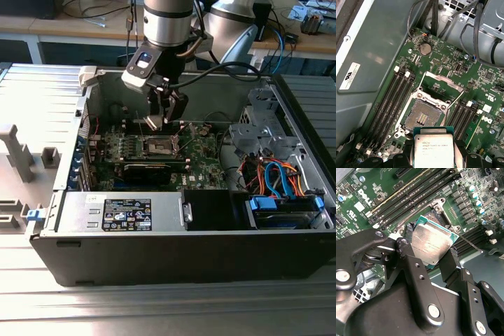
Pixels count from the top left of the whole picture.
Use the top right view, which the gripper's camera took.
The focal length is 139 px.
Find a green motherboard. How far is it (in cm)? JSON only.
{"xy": [476, 84], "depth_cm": 24.6}
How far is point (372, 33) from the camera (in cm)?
14.2
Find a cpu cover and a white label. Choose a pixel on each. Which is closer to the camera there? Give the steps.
Cpu cover: pixel (442, 79), depth ≈ 24.6 cm
White label: pixel (353, 75), depth ≈ 14.6 cm
Depths: 14.6 < 24.6
Closer: white label
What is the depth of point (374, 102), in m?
0.253
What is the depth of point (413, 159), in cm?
13.8
